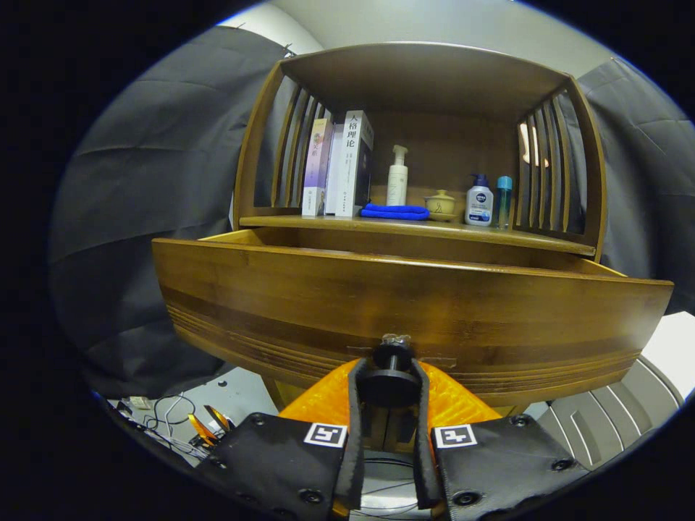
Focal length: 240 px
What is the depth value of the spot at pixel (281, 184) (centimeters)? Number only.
43.5
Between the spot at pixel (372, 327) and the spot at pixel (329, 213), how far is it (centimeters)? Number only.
38.8
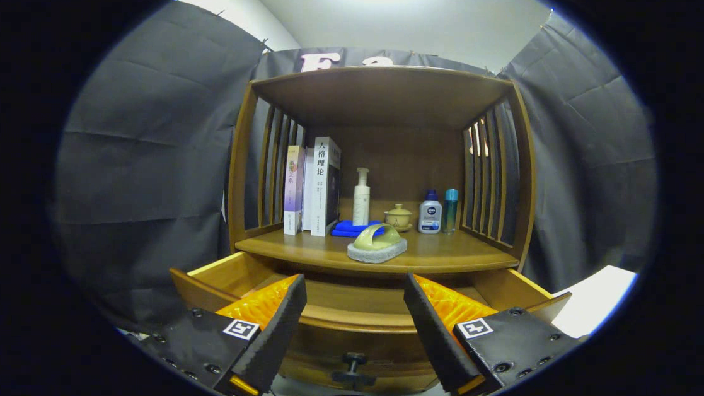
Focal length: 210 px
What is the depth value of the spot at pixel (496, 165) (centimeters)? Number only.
40.0
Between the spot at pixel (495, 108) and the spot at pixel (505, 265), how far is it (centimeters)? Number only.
40.0
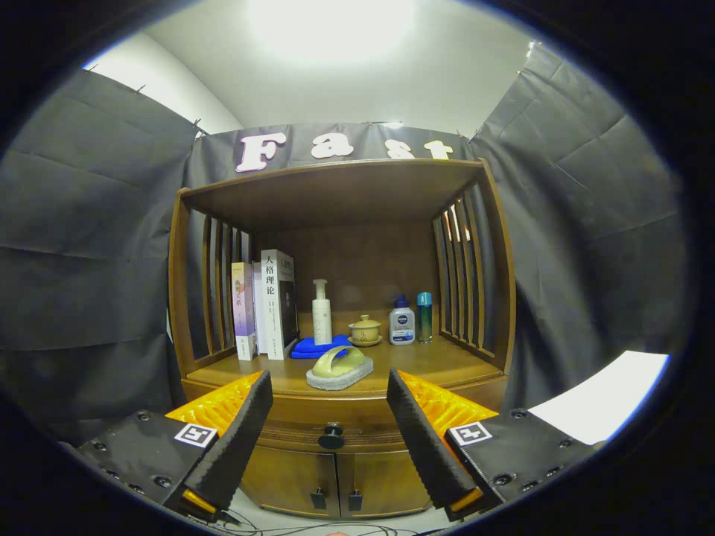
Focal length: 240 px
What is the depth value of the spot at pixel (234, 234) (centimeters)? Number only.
58.7
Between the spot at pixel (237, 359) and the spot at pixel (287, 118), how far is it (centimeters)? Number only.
275.1
